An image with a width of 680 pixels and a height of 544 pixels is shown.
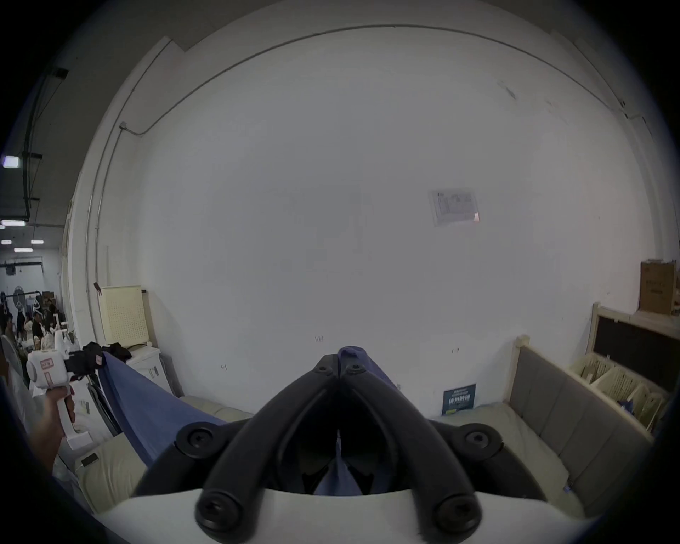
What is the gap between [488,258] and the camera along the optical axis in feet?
2.370

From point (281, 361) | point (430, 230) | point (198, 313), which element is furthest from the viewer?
point (198, 313)

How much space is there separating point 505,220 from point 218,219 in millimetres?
1454

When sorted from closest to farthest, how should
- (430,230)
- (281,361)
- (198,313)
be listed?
(430,230), (281,361), (198,313)

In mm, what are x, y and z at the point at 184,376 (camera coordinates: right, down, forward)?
(-1154, 775, 1064)

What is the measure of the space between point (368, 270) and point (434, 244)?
300mm

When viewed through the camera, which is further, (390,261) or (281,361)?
(281,361)

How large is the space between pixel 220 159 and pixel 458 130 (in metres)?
1.333

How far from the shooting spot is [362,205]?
2.691ft

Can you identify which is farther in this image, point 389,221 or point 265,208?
point 265,208

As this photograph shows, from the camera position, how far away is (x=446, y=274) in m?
0.763

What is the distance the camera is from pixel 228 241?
94.2 cm

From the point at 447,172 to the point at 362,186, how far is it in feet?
1.300

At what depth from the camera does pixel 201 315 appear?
993mm

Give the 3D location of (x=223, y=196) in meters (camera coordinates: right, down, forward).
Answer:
(-0.648, -0.422, 0.947)

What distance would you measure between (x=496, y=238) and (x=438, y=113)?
0.687 meters

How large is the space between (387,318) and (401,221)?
405 mm

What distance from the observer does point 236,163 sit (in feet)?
3.054

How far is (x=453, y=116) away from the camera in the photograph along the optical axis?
71.7cm

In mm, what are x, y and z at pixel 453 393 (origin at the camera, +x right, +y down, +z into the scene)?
(550, 587, 757)

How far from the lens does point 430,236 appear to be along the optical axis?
2.533 ft

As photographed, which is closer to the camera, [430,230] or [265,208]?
[430,230]

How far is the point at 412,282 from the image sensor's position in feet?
2.589
